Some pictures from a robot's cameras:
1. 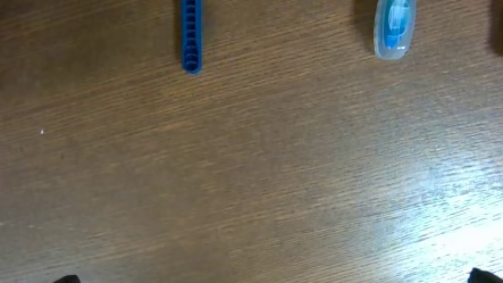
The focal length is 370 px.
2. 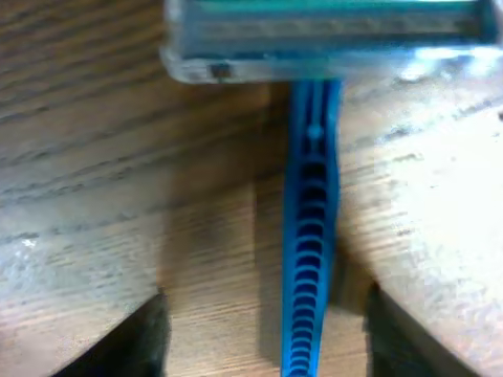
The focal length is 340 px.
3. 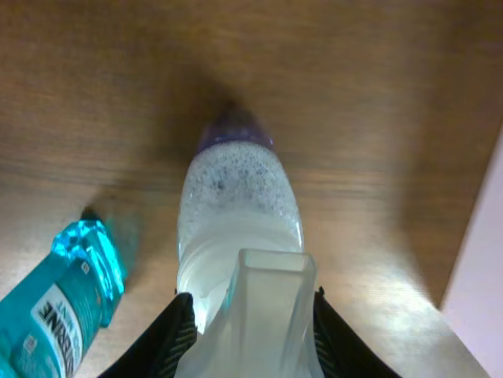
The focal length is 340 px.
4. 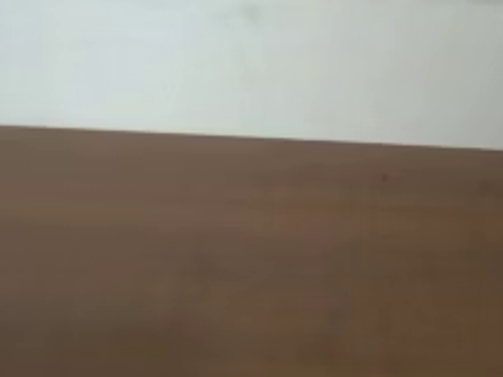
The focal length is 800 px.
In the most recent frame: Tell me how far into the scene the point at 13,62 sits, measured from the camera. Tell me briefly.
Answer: Approximately 25.5 inches.
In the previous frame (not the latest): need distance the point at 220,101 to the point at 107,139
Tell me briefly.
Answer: Estimated: 3.2 inches.
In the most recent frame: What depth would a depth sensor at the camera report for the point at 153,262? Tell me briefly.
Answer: Approximately 18.6 inches.
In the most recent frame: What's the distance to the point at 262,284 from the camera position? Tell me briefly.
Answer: I'd say 17.7 inches.
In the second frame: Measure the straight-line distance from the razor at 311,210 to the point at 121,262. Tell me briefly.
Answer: Straight line: 2.1 inches.
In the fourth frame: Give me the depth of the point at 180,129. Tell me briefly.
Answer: I'd say 25.8 inches.
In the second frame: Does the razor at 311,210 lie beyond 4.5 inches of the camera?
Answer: nope
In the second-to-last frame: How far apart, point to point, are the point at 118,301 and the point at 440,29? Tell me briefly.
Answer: I get 11.3 inches.
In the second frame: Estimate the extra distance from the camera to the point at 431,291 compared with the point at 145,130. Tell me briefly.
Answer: Roughly 1.0 inches farther from the camera.
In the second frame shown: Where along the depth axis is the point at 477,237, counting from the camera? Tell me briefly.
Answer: It's roughly 3.3 inches from the lens.
